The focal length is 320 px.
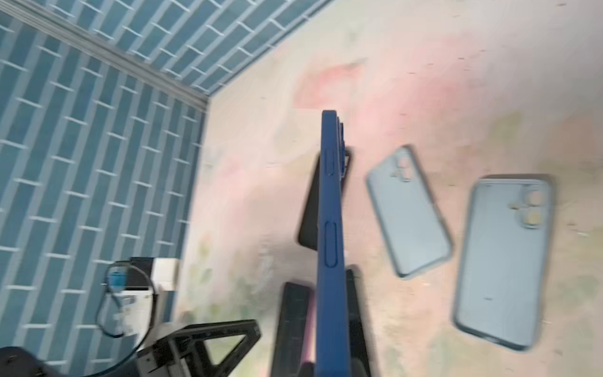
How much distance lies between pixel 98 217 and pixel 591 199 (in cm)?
86.0

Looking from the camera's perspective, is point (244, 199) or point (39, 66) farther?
point (39, 66)

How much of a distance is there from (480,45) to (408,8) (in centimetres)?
14.9

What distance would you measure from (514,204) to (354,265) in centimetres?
20.2

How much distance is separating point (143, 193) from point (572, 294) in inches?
33.36

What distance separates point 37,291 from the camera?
66.1 centimetres

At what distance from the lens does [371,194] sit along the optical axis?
1.429 ft

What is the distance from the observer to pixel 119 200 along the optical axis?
2.592 feet

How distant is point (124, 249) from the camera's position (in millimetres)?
778

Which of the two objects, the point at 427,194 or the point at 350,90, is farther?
the point at 350,90

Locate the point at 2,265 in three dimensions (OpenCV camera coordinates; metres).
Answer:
(-0.545, 0.133, 0.636)

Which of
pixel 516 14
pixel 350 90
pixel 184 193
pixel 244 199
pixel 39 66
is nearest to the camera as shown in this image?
pixel 516 14

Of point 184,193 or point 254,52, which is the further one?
point 184,193

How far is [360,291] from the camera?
0.408 m

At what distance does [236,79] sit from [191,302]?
0.515m

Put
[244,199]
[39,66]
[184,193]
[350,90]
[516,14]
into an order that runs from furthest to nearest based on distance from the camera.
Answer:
[184,193], [39,66], [244,199], [350,90], [516,14]

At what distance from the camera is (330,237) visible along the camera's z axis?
3.64 inches

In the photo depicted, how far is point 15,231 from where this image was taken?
657mm

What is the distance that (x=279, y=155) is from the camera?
620 mm

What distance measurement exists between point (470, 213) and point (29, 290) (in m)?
0.783

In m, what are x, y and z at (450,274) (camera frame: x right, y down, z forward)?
(0.161, 0.086, 0.332)

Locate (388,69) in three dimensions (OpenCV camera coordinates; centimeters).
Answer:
(13.3, -16.6, 47.3)

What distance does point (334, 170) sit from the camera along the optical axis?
0.115 m
